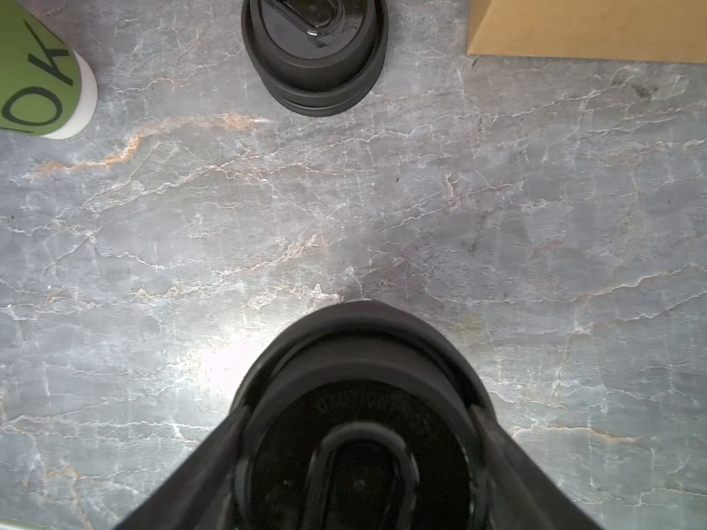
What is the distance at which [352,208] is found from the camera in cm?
20.2

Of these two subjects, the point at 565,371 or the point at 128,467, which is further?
the point at 128,467

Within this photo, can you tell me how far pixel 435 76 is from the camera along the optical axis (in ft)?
0.64

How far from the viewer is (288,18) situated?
16.3 centimetres

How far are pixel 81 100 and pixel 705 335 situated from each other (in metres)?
0.44

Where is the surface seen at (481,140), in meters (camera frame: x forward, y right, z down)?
(0.196, 0.085, -0.077)

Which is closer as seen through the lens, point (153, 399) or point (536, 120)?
point (536, 120)

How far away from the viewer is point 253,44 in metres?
0.17

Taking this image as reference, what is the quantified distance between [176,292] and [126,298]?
3.8 cm

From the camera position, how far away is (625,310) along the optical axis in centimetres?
19.5

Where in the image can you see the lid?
(361,435)

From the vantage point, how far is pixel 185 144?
0.680 feet

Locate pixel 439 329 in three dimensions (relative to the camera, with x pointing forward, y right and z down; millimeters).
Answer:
(202, 59, 40)

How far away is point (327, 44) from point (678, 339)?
0.917 feet

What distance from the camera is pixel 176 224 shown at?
0.689 ft

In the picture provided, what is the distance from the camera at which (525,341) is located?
19.9 centimetres

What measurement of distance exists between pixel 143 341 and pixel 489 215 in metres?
0.26

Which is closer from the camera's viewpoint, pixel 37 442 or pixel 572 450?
pixel 572 450
